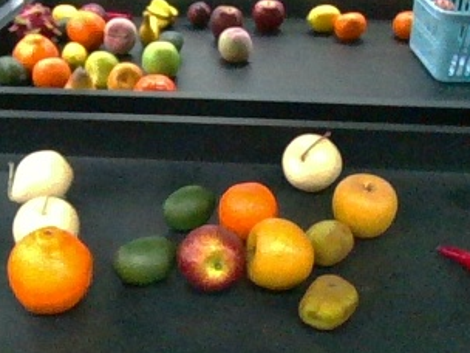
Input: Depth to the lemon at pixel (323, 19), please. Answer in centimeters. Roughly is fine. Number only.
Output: 184
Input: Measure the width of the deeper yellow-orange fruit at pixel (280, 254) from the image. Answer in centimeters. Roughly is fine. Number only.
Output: 8
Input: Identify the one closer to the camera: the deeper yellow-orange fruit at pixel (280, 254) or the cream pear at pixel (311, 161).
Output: deeper yellow-orange fruit
